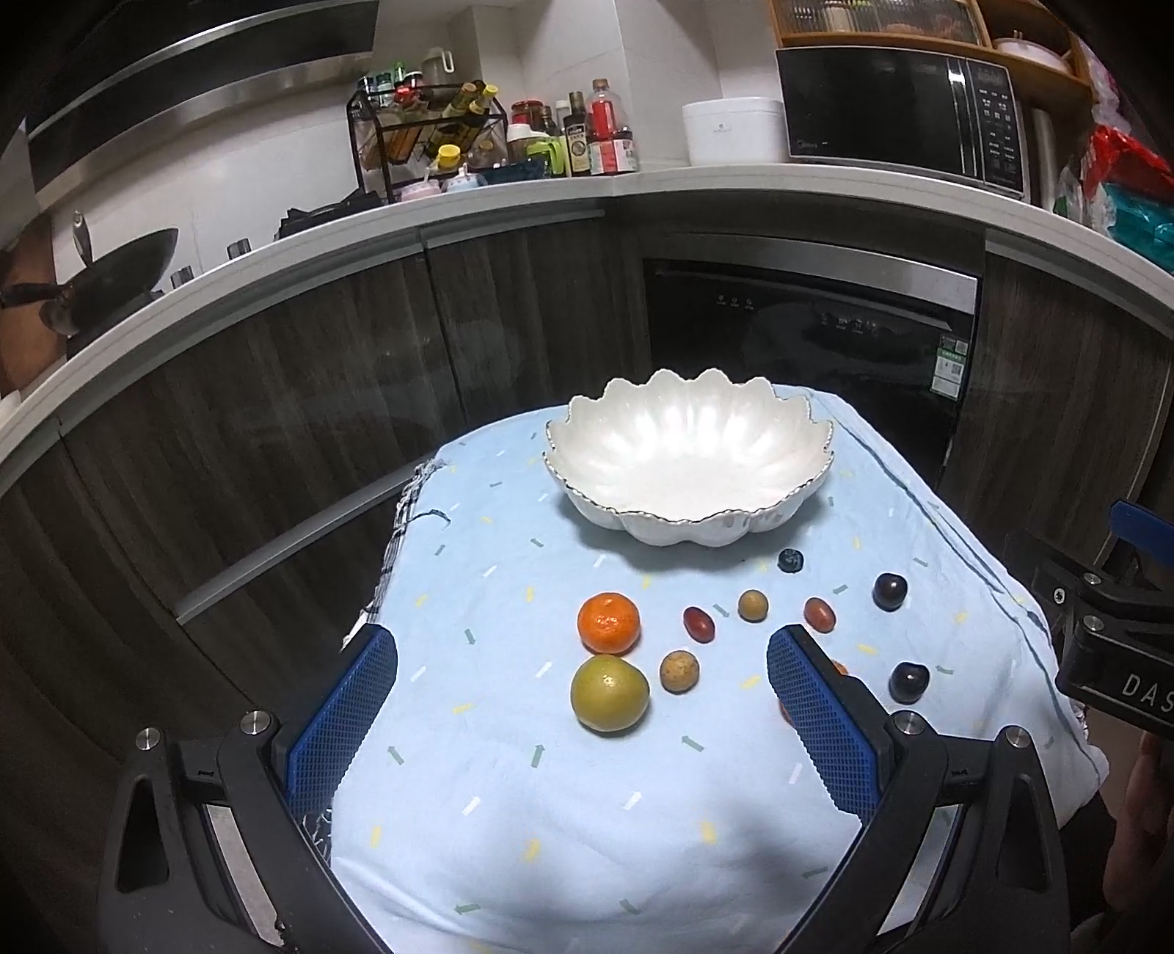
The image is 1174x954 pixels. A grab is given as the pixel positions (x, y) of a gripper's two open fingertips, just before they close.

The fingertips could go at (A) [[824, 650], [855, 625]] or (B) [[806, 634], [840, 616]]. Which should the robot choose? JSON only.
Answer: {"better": "B", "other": "misses"}

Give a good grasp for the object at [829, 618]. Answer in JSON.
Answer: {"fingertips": [[794, 599], [842, 638]]}

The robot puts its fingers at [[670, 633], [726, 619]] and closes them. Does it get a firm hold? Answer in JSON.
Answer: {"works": true}

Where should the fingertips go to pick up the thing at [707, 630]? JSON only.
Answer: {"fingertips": [[671, 631], [723, 619]]}

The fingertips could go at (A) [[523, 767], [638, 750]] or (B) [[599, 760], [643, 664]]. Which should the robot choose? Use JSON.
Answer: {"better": "B", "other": "misses"}

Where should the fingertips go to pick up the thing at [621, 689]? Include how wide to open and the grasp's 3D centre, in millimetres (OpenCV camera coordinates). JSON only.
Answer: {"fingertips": [[558, 714], [666, 696]], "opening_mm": 68, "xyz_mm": [22, 127, 259]}

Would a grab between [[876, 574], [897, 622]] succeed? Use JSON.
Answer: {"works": true}

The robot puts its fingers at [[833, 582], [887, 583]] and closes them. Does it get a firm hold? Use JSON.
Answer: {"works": false, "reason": "finger_hits_object"}

